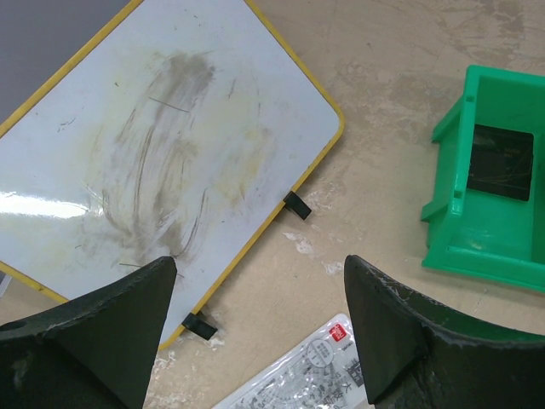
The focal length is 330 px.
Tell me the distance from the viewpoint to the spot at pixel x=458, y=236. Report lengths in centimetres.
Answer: 33.2 centimetres
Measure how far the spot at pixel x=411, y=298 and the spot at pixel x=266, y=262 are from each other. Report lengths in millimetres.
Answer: 256 millimetres
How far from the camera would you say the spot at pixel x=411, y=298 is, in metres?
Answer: 0.093 metres
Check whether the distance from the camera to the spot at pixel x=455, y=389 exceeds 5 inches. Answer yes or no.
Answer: No
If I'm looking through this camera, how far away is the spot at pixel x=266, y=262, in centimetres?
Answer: 34.3 centimetres
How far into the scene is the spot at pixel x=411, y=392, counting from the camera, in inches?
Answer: 3.1 inches
